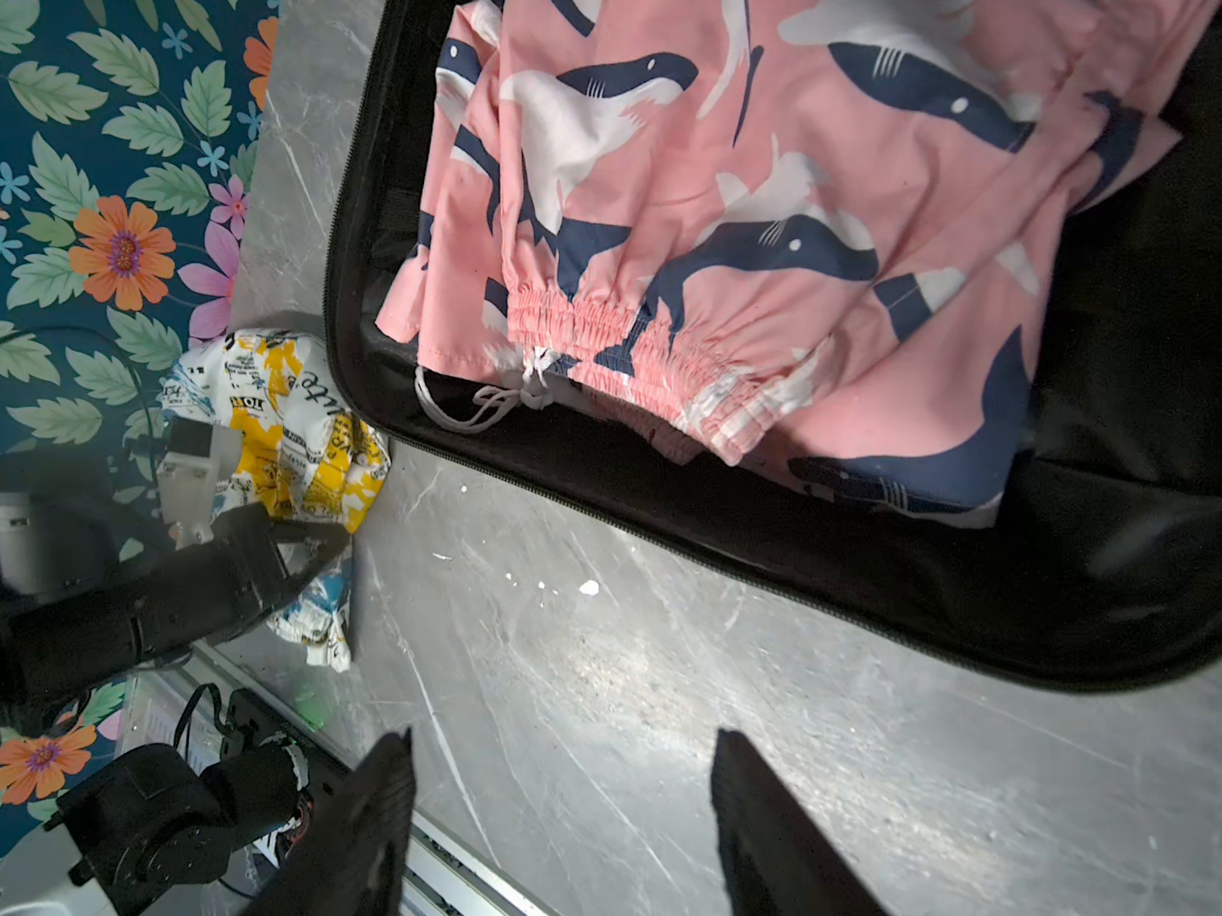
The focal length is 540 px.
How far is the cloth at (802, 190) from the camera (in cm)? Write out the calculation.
True size ≈ 26.2 cm
Edge pixels: (436, 105), (1054, 250)
Apparent size = sqrt((1054 - 436)^2 + (250 - 105)^2) = 635 px
Depth = focal length * true size / apparent size = 540 * 26.2 / 635 = 22.3 cm
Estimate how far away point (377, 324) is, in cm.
30.5
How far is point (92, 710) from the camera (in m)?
0.623
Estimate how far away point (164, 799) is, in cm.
36.5
